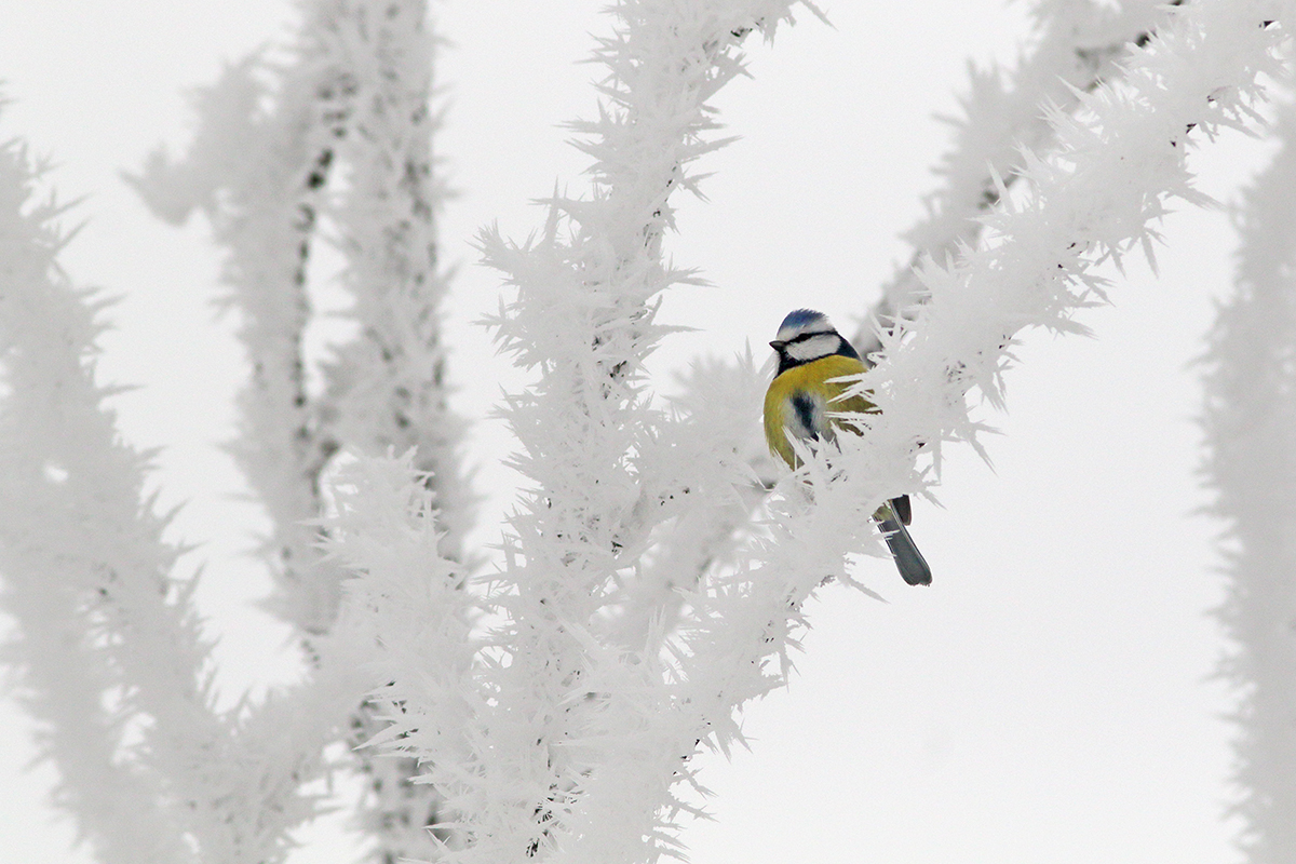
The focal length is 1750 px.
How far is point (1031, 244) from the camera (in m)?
0.46
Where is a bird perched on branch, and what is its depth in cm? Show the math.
Pixel: (811, 419)
Opposite edges: (783, 320), (915, 584)
Span in pixels = √((915 - 783)² + (584 - 320)²) = 295 px
True span ≈ 11.3 cm
Depth = focal length · true span / span in pixels = 1750 · 11.3 / 295 = 67.0 cm
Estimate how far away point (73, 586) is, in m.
0.67
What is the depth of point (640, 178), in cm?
52.9
